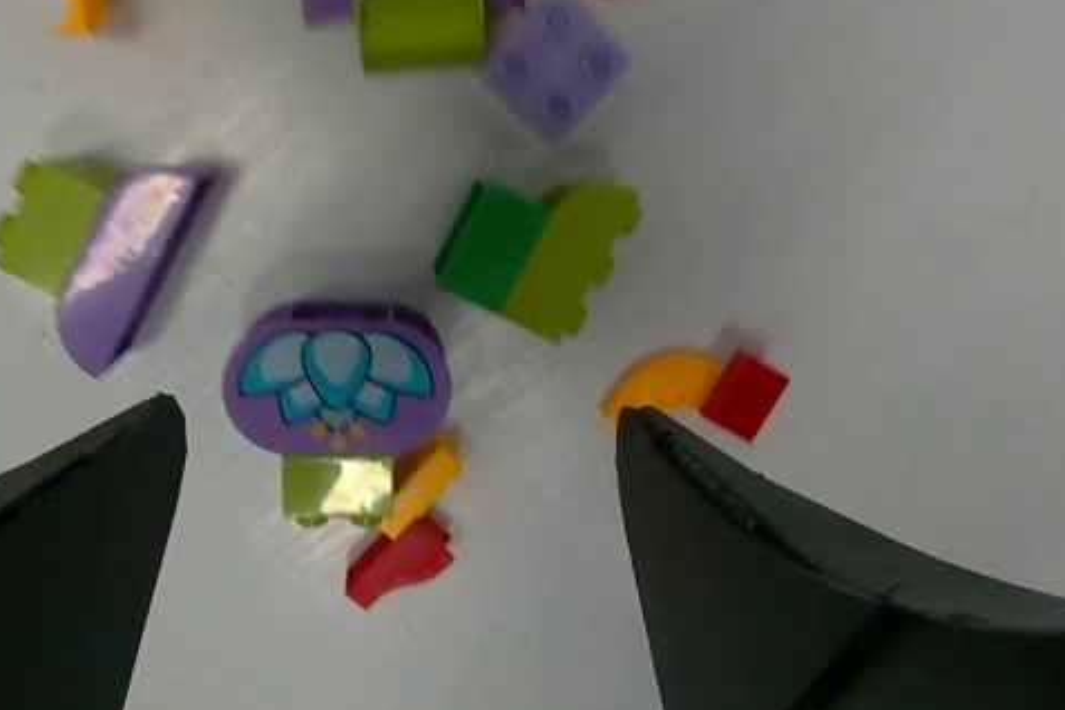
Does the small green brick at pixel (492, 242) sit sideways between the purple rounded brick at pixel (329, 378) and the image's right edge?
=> yes
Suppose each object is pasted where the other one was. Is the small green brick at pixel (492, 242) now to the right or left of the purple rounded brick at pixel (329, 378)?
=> left
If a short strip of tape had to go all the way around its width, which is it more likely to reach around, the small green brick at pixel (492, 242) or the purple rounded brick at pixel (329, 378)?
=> the small green brick
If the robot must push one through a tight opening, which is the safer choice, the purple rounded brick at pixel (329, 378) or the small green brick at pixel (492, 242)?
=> the small green brick
